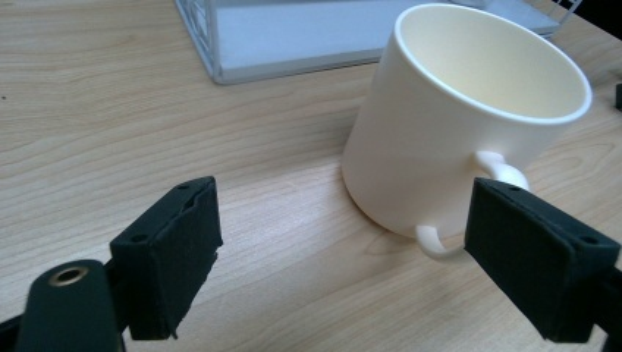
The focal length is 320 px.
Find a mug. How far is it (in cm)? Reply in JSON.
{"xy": [455, 125], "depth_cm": 11.3}
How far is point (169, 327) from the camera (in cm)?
6.7
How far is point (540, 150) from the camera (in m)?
0.12
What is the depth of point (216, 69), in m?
0.21
